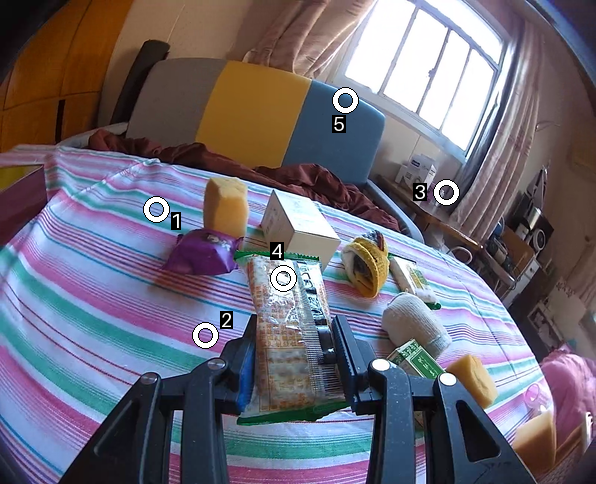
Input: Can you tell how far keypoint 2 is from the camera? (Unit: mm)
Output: ~137 millimetres
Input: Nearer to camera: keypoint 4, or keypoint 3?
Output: keypoint 4
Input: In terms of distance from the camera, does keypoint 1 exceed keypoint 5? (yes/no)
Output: no
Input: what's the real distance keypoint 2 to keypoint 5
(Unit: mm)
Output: ~1010 millimetres
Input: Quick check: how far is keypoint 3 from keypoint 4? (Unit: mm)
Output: ~1672 millimetres
